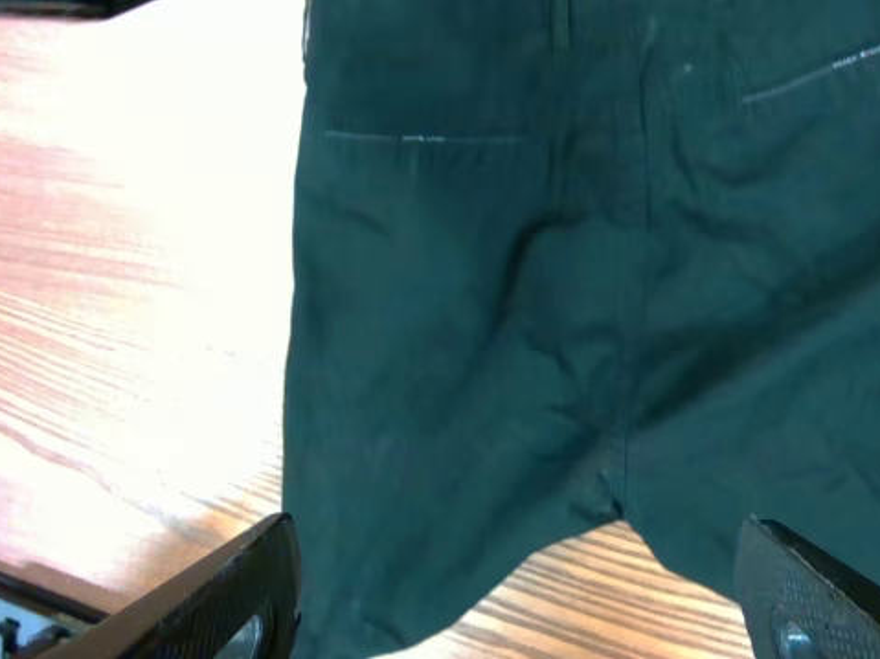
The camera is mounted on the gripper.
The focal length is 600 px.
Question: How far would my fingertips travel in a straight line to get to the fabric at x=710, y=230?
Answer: Around 25.4 cm.

